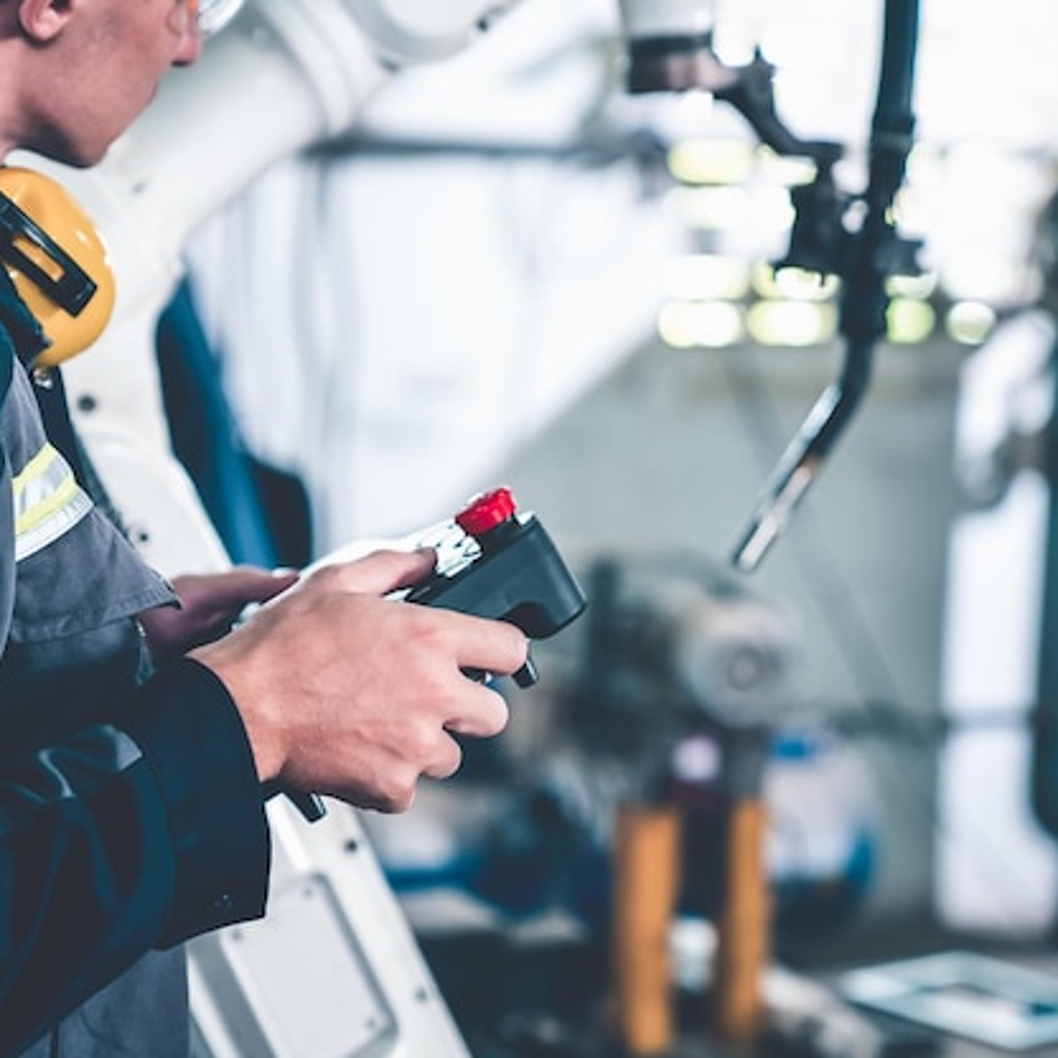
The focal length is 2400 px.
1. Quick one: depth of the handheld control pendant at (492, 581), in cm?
106.6 centimetres
